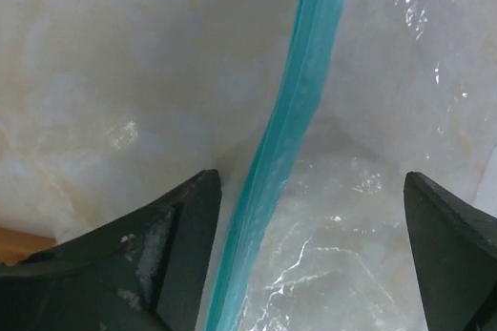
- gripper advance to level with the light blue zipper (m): 0.03
